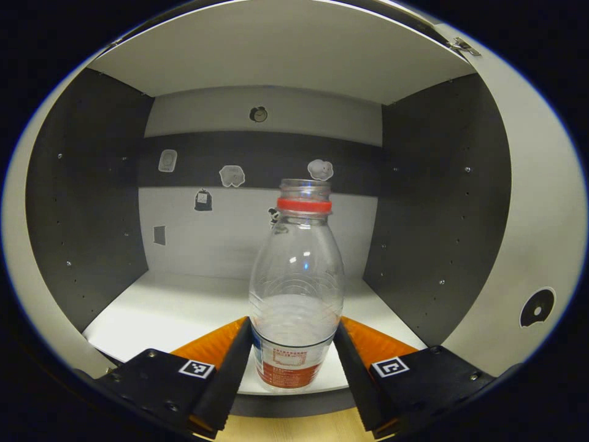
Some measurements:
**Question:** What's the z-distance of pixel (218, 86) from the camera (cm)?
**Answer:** It's about 28.4 cm away.

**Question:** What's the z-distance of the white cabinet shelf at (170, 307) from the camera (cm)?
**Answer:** It's about 25.4 cm away.

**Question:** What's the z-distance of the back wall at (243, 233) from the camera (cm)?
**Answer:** It's about 36.6 cm away.

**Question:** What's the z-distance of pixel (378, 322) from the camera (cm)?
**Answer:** It's about 26.7 cm away.

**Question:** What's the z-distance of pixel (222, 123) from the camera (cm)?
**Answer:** It's about 31.0 cm away.

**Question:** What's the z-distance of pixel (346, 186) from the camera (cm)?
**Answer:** It's about 37.3 cm away.

